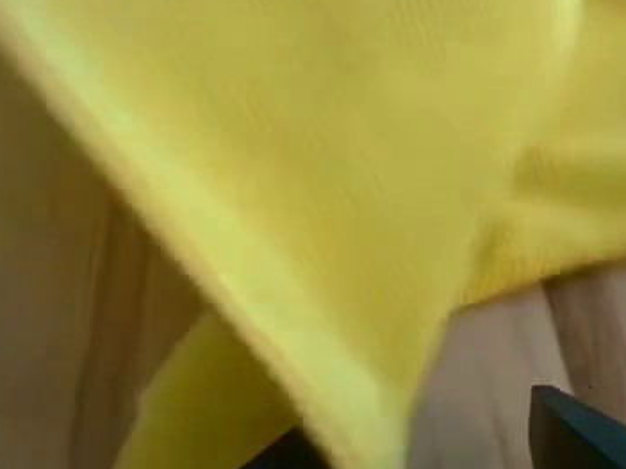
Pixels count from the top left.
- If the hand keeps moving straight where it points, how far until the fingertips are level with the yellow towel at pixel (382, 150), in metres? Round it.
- 0.03 m or so.
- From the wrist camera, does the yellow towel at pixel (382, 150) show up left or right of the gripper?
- Should be left.
